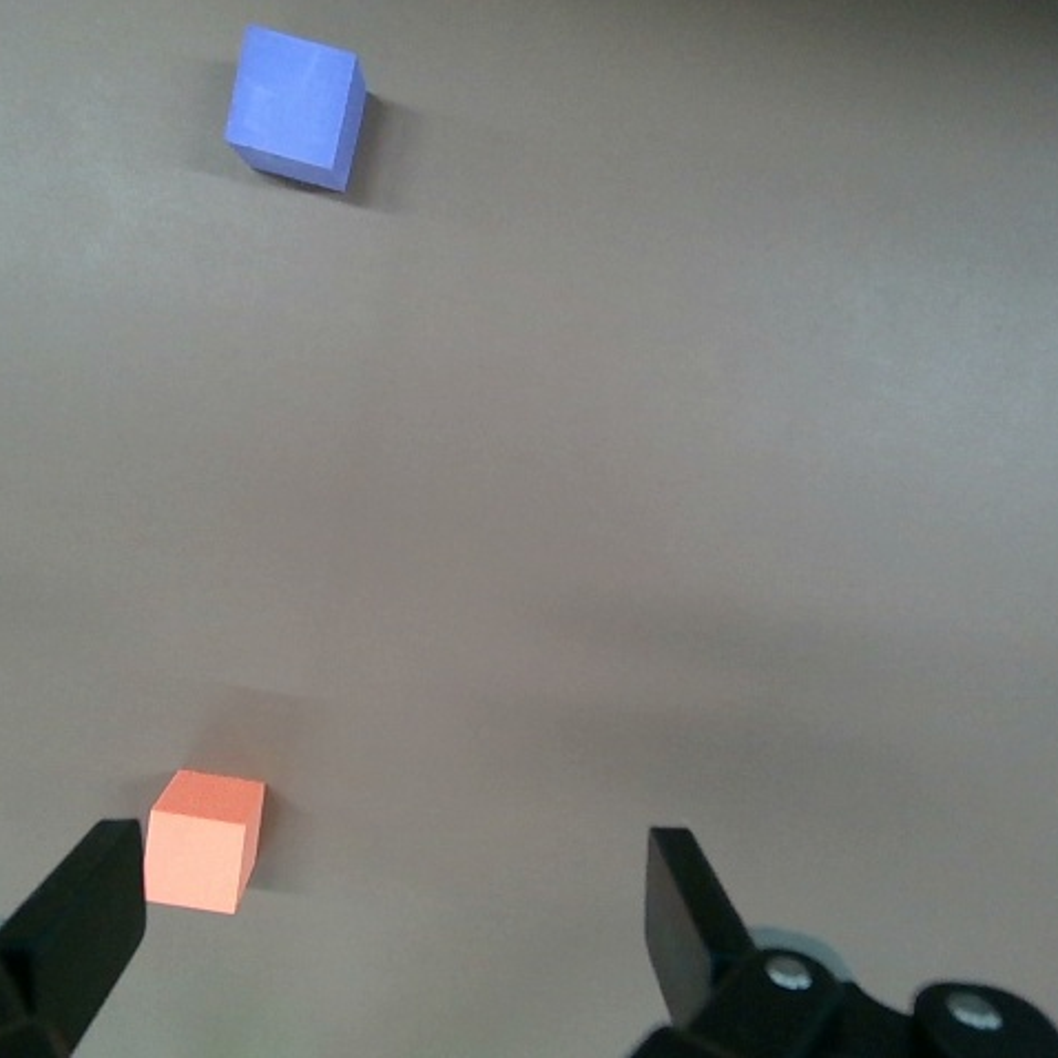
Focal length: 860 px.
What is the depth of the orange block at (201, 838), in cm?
53.0
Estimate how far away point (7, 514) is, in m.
0.551
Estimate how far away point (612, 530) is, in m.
0.561
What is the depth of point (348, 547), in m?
0.560
